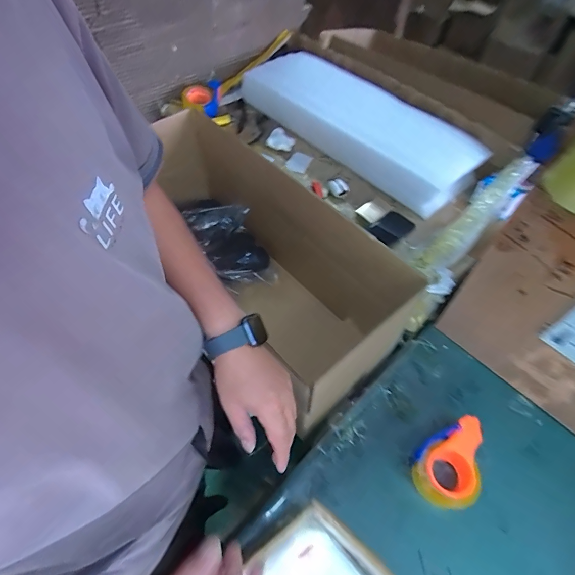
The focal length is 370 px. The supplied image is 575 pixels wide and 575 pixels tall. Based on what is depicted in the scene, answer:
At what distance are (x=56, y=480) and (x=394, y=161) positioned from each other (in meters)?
0.920

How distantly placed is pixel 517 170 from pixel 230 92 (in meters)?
0.923

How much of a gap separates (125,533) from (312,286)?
0.745 metres

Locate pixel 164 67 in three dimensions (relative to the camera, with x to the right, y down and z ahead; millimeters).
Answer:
(-395, -707, 1178)

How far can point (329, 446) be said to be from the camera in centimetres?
72.2

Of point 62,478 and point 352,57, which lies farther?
point 352,57

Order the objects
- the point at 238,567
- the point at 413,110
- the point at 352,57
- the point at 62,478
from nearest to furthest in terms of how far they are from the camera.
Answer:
1. the point at 62,478
2. the point at 238,567
3. the point at 413,110
4. the point at 352,57

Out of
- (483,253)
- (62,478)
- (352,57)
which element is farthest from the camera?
(352,57)

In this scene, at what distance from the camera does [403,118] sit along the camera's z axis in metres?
1.013

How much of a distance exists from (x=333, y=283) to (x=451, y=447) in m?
0.448

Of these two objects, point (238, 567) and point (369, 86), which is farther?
point (369, 86)

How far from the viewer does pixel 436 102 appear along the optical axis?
105.5 cm

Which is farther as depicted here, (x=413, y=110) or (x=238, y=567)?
(x=413, y=110)

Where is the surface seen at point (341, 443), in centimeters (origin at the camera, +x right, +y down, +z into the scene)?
(10.6, 30.9, 72.5)

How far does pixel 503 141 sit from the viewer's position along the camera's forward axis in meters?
0.859

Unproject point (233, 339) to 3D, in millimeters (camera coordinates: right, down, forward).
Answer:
(-63, 61, 431)

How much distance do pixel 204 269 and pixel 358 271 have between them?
46.6cm

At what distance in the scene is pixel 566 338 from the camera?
0.639m

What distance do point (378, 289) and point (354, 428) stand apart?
0.295m

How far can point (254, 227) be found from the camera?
1072 millimetres

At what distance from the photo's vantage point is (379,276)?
777mm

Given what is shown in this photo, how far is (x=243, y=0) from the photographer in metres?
1.208

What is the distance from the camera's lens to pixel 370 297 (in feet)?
2.772
